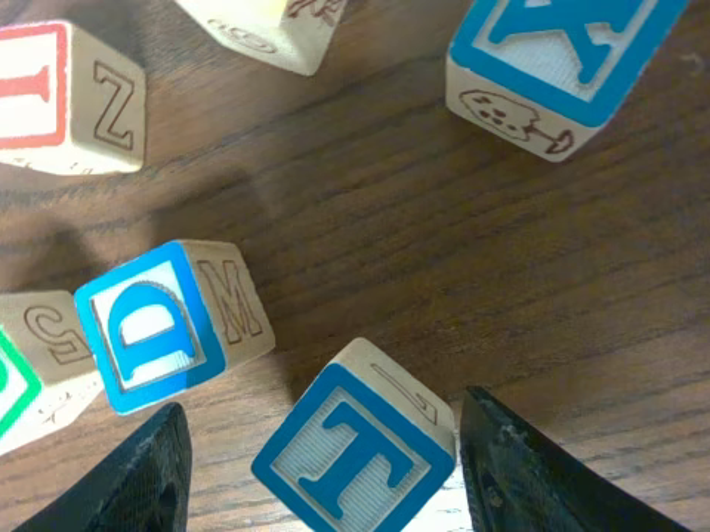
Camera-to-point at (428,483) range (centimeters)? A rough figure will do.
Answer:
9cm
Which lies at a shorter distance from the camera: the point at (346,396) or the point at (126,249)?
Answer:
the point at (346,396)
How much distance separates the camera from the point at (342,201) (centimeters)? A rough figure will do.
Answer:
12cm
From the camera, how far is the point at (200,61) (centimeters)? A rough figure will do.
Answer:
13cm
